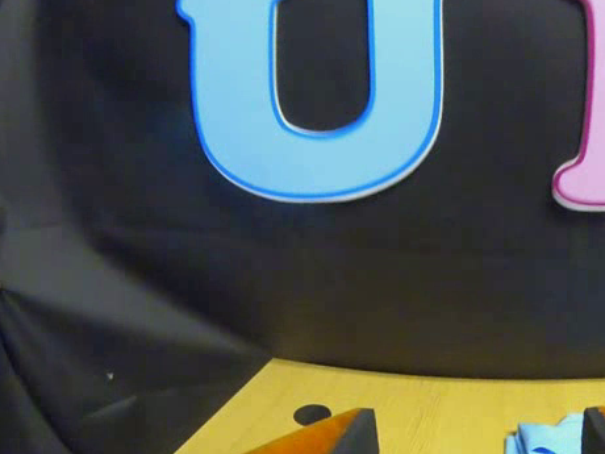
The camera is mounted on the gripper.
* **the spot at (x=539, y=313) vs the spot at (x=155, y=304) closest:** spot at (x=539, y=313)
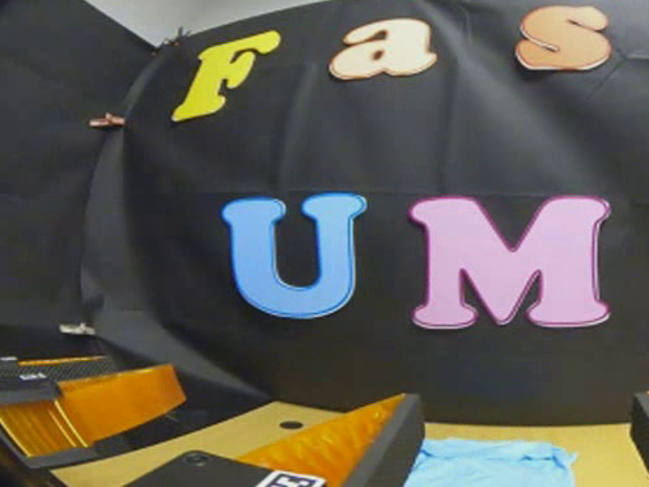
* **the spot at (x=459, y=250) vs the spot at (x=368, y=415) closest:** spot at (x=368, y=415)
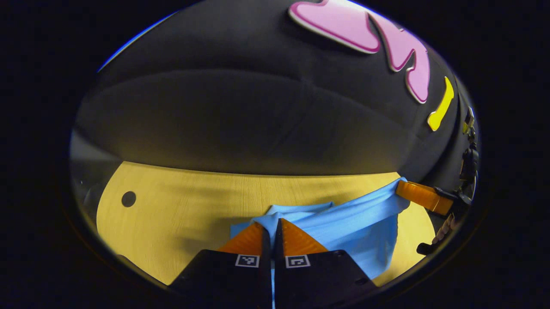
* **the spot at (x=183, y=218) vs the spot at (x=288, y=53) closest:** spot at (x=288, y=53)
